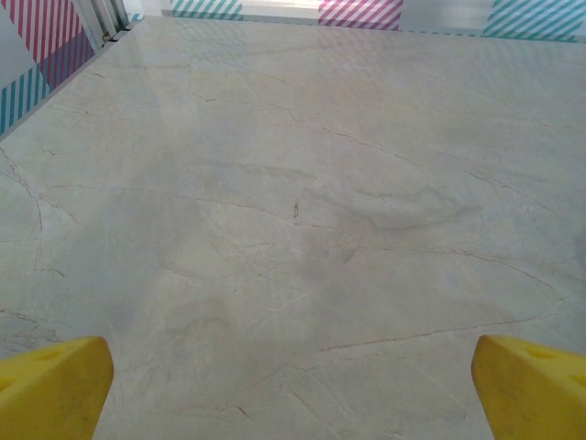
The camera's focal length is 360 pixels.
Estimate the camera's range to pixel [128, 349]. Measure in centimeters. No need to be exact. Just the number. 16
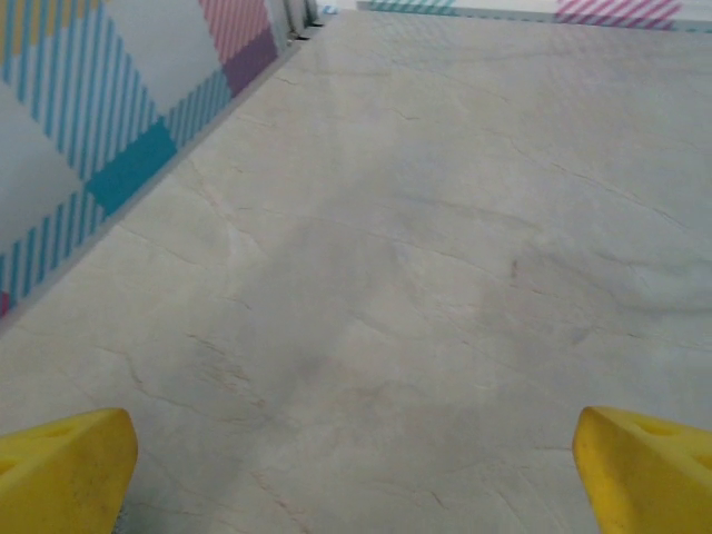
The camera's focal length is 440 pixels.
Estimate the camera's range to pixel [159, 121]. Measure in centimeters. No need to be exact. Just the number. 36
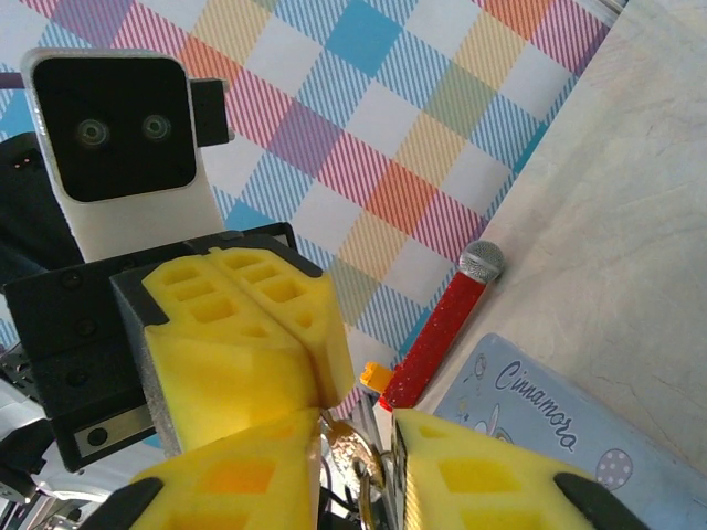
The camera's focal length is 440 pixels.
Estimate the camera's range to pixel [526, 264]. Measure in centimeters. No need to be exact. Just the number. 47
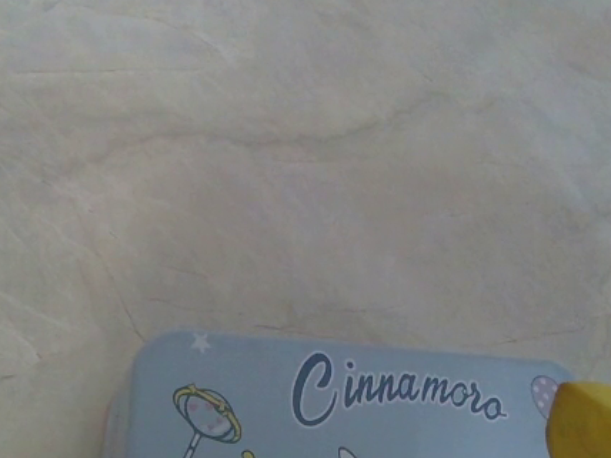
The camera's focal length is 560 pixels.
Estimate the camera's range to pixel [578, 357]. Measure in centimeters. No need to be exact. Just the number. 34
